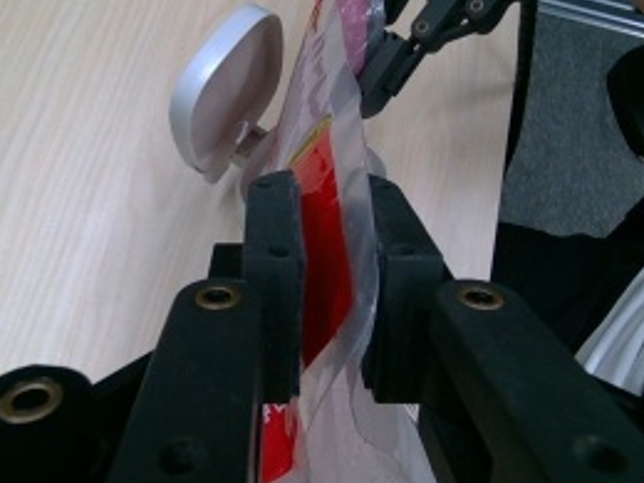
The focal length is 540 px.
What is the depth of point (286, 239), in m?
0.090
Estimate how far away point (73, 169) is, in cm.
39.4
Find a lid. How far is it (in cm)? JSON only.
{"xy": [231, 75], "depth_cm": 23.5}
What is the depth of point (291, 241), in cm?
8.9
